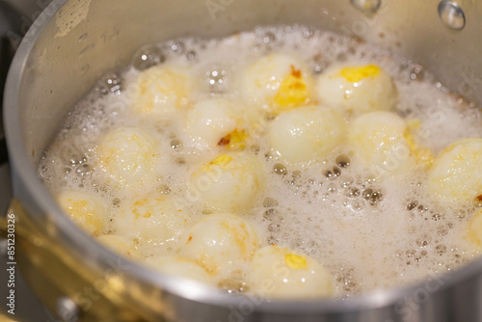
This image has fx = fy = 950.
Please report the distance between the lens and the water bubble at <147, 57>. Tell me briefly. -> The water bubble at <147, 57> lies at roughly 17.5 inches from the camera.
Could you tell me how long the white egg at <288, 275> is in the real world? Tell me briefly. -> The true length of the white egg at <288, 275>, not its pixel size, is 1.2 inches.
Say the depth of the white egg at <288, 275>. Tell me briefly. -> The range from the camera to the white egg at <288, 275> is 13.4 inches.
